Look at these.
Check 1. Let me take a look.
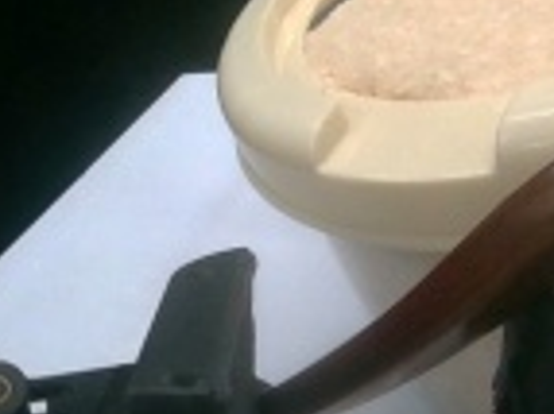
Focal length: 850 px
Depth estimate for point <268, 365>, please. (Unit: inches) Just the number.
14.4

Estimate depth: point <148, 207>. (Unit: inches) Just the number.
20.7

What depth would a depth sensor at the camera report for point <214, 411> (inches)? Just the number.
2.9

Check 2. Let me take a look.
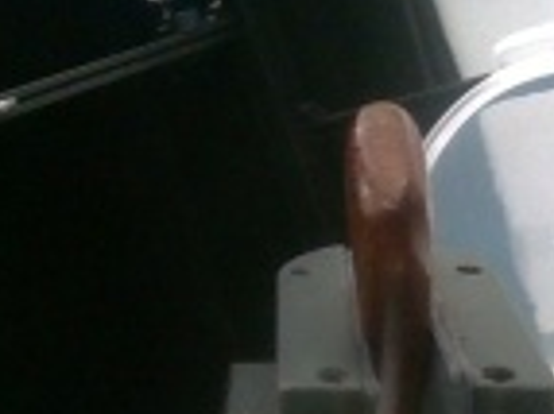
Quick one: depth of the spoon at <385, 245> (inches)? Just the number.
3.4

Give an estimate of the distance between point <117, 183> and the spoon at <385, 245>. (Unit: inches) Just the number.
53.1

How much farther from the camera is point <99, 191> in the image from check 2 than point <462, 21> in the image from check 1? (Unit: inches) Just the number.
45.8

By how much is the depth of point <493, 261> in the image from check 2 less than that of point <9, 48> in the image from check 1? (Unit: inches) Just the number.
37.3

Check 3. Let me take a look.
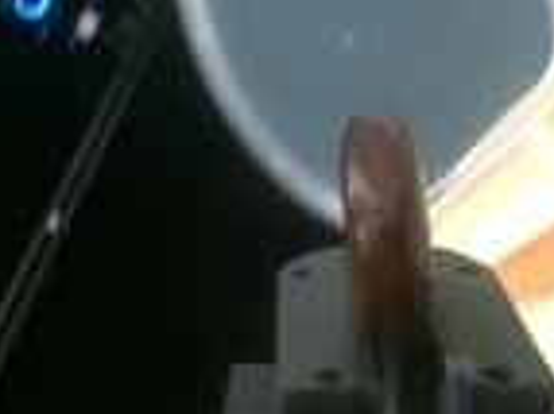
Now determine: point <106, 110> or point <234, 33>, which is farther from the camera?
point <106, 110>

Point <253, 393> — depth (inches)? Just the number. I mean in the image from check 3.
3.5

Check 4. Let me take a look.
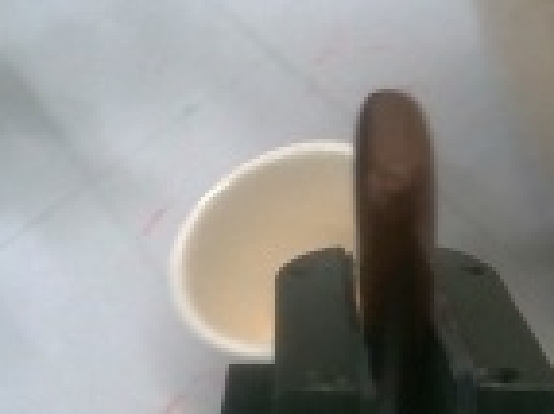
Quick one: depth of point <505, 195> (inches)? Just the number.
10.8

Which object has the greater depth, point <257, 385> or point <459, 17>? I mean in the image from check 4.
point <459, 17>

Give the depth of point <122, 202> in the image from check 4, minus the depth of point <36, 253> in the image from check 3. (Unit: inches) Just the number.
-37.6

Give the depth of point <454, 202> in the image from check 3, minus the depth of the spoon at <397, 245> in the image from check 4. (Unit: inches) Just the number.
7.8

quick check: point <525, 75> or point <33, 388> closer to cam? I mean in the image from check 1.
point <33, 388>

